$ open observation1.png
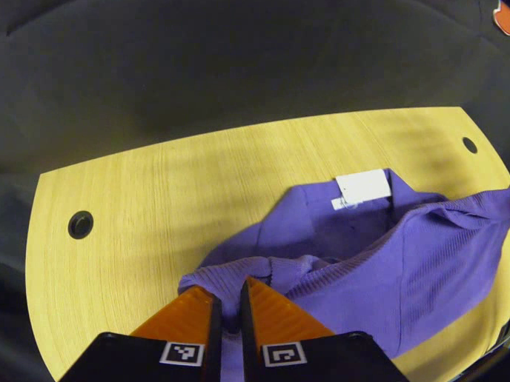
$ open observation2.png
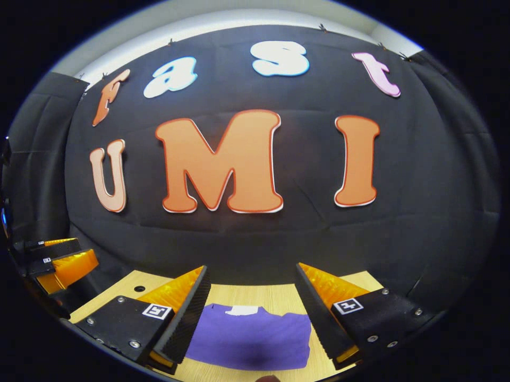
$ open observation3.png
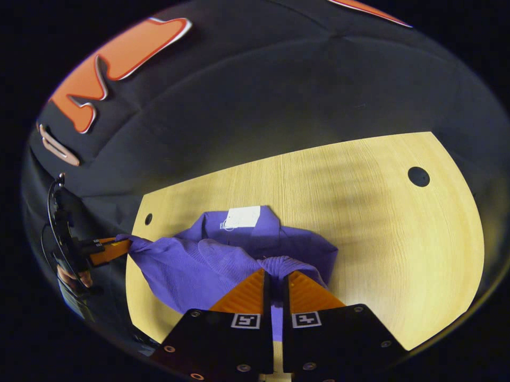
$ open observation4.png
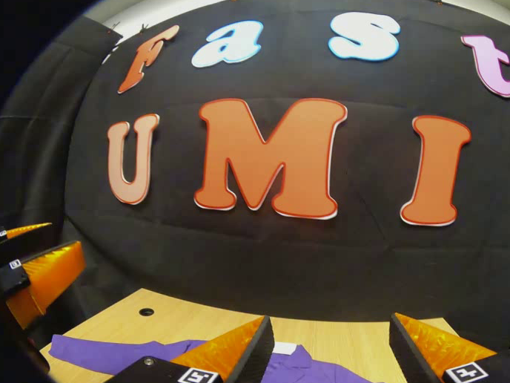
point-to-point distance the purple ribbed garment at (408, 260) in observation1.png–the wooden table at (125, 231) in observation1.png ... 42 centimetres
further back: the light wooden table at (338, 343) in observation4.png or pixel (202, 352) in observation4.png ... The light wooden table at (338, 343) in observation4.png
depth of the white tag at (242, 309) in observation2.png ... 44 centimetres
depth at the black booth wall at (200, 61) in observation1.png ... 24 centimetres
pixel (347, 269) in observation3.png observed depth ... 23 centimetres
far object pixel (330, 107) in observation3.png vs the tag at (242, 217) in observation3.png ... The tag at (242, 217) in observation3.png
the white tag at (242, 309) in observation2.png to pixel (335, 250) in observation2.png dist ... 40 centimetres
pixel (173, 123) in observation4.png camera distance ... 61 centimetres
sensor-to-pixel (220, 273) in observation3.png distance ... 16 centimetres
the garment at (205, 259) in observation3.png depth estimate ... 17 centimetres
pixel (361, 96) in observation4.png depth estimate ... 46 centimetres
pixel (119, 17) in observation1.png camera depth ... 15 centimetres
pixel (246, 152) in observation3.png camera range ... 42 centimetres
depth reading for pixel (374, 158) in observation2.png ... 42 centimetres
